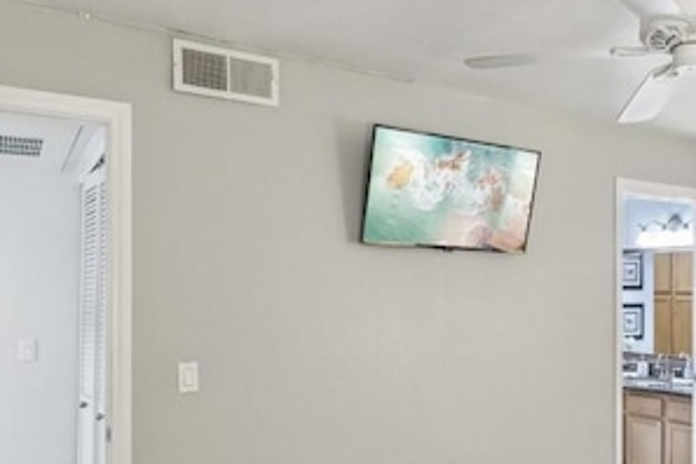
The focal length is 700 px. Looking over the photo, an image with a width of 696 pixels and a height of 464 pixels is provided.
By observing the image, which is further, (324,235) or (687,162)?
(687,162)

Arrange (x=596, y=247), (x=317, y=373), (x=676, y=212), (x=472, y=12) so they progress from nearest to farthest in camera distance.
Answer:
(x=472, y=12), (x=317, y=373), (x=596, y=247), (x=676, y=212)

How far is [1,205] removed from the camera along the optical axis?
4.48m

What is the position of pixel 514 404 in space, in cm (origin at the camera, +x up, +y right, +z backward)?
(-88, 85, -343)

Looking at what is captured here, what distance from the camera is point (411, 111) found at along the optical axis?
330 cm

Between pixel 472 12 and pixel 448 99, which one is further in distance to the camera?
pixel 448 99

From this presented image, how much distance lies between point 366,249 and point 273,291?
0.46 meters

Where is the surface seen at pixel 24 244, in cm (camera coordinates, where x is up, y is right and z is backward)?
(-11, -179, -449)

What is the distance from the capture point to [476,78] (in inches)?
127

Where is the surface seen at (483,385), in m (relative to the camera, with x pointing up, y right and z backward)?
(-0.77, 0.68, -3.37)

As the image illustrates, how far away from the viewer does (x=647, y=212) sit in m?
5.96

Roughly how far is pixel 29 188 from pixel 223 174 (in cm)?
205

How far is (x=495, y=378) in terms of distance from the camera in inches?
134

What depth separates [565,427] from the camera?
355cm

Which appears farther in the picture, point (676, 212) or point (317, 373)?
point (676, 212)

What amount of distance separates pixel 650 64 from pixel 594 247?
117 cm

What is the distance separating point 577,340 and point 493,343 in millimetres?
564

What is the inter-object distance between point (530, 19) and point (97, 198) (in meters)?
2.29

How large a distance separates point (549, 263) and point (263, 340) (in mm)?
1558

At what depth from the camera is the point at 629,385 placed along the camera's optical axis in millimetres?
4896

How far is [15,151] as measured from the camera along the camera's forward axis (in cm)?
410

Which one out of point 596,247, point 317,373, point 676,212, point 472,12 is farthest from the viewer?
point 676,212

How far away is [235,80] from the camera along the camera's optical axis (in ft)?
9.81
